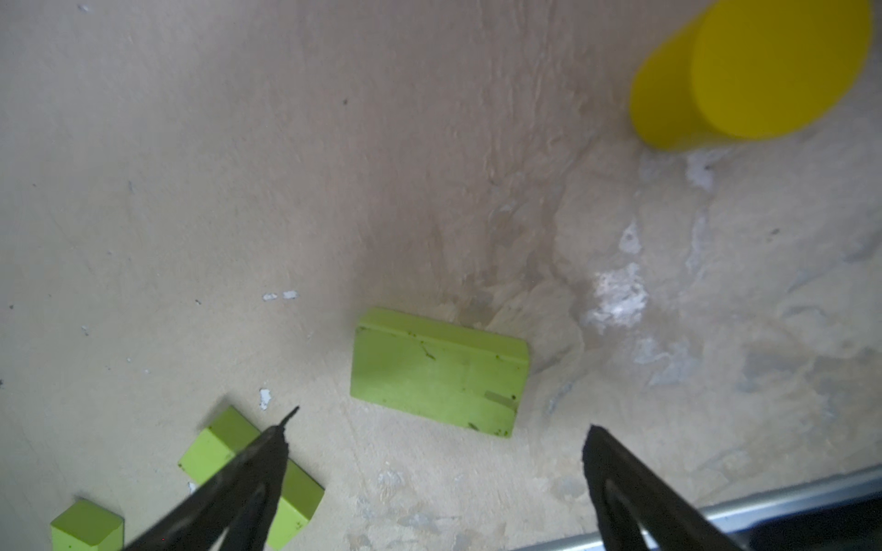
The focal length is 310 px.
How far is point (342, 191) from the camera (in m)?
0.112
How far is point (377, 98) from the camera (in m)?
0.102
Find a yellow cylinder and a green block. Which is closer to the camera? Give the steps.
Yellow cylinder: at (751, 71), depth ≈ 6.0 cm
Green block: at (442, 372), depth ≈ 10.5 cm
Compare the depths: 6.0 < 10.5
Closer to the camera: yellow cylinder
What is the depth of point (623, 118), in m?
0.092
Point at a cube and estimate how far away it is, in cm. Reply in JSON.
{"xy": [87, 529], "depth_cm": 17.5}
